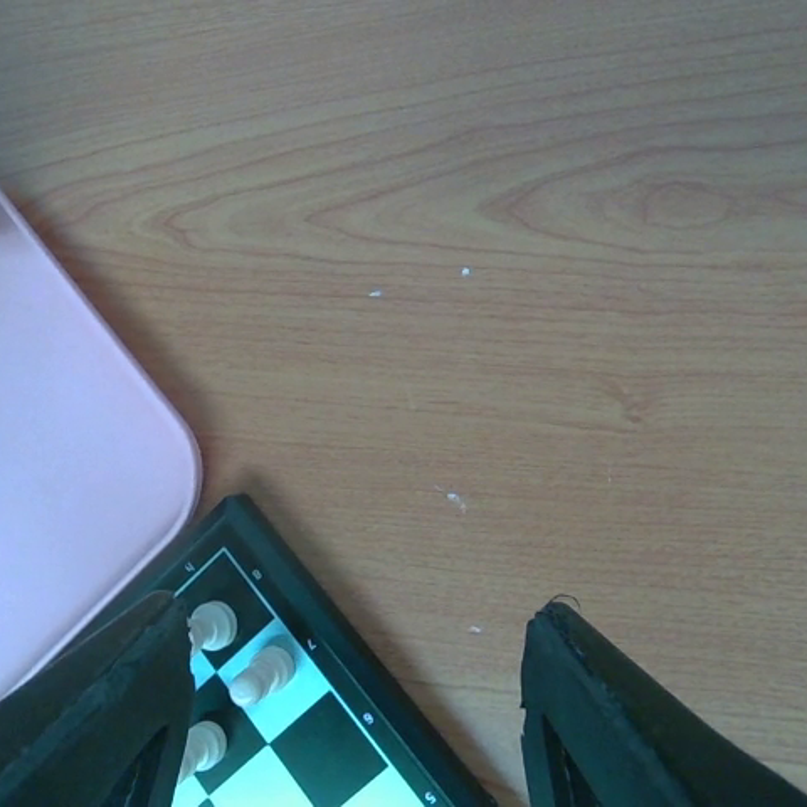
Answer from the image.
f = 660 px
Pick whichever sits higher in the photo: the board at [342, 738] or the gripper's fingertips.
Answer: The gripper's fingertips
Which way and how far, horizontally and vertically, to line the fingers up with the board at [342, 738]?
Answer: Left: 0.7 centimeters and down: 13.3 centimeters
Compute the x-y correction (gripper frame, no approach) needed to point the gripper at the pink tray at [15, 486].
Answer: Left: 15.7 centimeters and down: 9.0 centimeters
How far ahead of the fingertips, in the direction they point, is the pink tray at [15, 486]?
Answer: 17.5 centimeters
